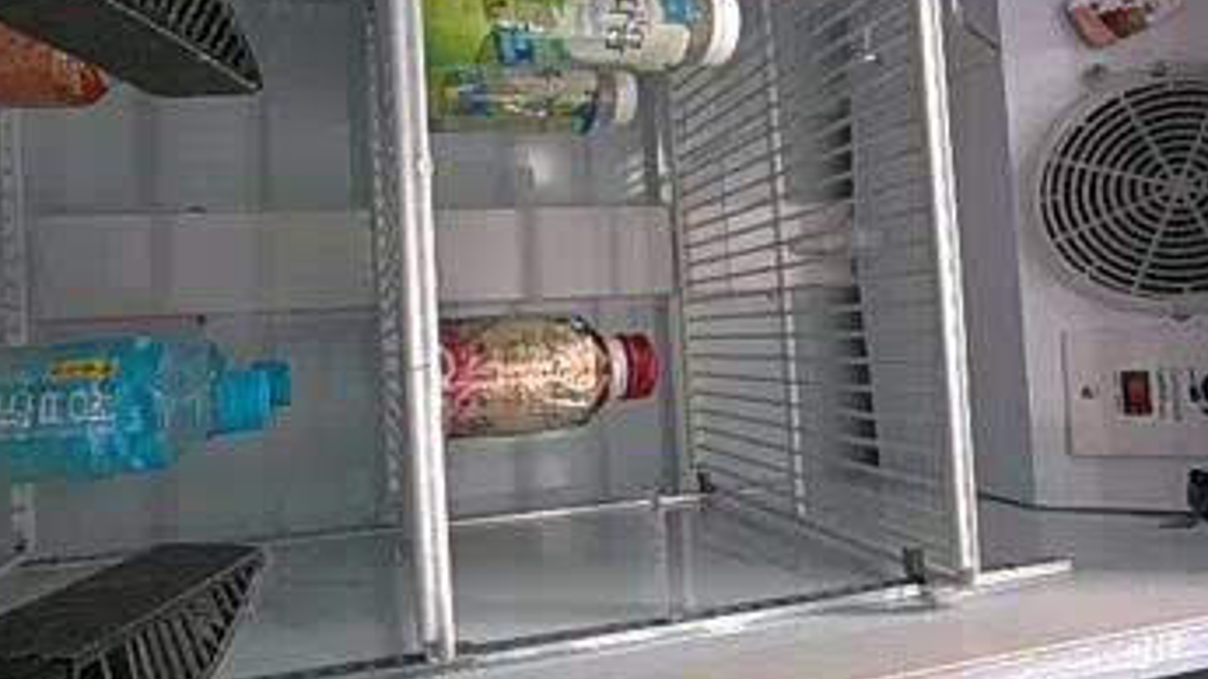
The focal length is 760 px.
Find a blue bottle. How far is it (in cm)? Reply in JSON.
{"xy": [68, 411], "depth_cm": 32.8}
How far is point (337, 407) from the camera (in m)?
0.67
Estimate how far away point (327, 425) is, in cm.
67.0
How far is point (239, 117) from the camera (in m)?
0.66
